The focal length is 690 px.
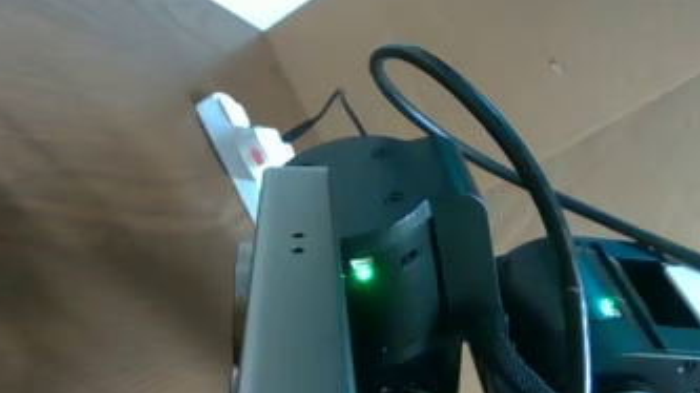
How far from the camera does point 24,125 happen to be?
41.7 cm

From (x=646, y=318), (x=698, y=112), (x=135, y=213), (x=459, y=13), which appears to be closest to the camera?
(x=646, y=318)

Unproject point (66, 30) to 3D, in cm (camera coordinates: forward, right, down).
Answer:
(52.9, -22.5, -13.2)

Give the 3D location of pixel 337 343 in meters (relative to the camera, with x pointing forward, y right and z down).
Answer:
(0.089, -0.002, 0.019)

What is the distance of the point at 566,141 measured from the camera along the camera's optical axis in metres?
0.97

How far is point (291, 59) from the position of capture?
108.5cm

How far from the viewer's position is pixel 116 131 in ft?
1.71

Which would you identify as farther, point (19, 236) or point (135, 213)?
point (135, 213)

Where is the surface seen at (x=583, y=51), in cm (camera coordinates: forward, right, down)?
(96.7, 32.0, -20.0)

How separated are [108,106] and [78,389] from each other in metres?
0.26

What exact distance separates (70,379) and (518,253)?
234 mm

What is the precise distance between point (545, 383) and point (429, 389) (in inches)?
1.61

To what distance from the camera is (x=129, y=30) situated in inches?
25.29

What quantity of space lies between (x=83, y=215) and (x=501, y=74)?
0.71 meters

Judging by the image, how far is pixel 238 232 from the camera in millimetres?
634

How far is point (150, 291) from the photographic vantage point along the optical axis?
1.484 feet

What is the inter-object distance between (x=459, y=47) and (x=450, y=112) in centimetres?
10.1

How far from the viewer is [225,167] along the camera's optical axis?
675 millimetres

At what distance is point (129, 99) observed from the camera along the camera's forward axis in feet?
1.86

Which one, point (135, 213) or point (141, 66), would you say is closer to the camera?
point (135, 213)

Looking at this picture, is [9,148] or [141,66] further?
[141,66]

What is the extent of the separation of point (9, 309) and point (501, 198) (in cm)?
74.7

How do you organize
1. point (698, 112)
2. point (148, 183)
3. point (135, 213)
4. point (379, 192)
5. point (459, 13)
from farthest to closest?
1. point (459, 13)
2. point (698, 112)
3. point (148, 183)
4. point (135, 213)
5. point (379, 192)
